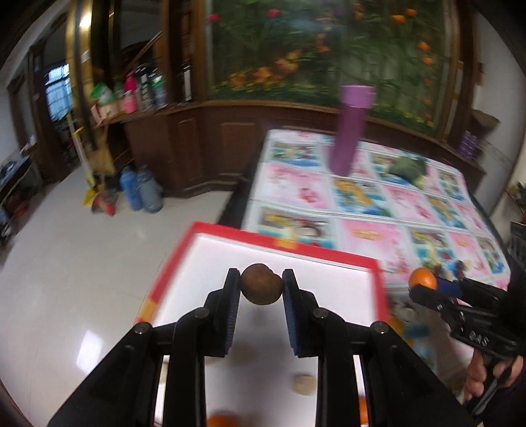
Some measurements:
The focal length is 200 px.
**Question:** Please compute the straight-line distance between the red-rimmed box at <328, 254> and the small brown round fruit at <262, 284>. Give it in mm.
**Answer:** 163 millimeters

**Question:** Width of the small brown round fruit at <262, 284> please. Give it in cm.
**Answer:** 3 centimeters

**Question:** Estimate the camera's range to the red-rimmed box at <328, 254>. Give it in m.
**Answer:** 0.25 meters

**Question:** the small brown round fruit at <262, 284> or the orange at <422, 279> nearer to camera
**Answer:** The small brown round fruit

